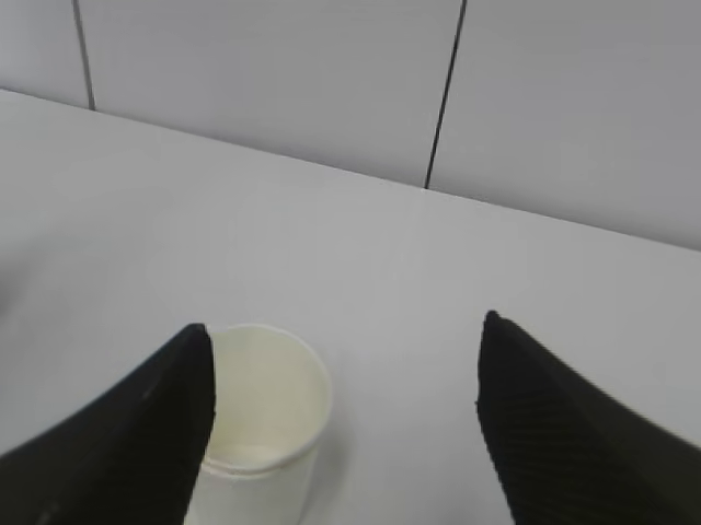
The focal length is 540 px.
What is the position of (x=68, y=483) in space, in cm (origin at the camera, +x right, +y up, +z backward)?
(-3.4, -2.9, -6.5)

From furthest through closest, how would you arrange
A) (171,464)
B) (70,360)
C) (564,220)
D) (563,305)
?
1. (564,220)
2. (563,305)
3. (70,360)
4. (171,464)

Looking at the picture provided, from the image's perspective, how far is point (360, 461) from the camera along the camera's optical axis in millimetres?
295

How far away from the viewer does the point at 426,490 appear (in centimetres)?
28.5

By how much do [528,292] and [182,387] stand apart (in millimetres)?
372

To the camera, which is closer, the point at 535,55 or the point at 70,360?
the point at 70,360

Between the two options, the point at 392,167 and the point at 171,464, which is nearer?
the point at 171,464

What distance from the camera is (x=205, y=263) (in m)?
0.418

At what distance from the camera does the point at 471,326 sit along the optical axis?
1.278 feet

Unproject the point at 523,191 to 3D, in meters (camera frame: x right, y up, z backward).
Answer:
(0.165, 0.049, -0.522)

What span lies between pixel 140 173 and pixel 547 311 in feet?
1.258

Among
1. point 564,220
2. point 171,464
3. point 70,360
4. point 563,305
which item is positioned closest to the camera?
point 171,464

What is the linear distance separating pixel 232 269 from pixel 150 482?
1.105 ft

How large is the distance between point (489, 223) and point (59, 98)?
0.489 m

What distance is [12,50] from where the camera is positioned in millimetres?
586

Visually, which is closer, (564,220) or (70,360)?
(70,360)

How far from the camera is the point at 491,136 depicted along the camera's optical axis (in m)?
0.499

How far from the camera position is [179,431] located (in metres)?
0.096

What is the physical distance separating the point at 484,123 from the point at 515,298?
6.69 inches

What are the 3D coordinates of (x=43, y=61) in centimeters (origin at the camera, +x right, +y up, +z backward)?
(-33.3, 19.5, -58.3)

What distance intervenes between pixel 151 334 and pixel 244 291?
0.233 feet

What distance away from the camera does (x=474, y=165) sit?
519mm

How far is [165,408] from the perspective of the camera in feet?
0.299
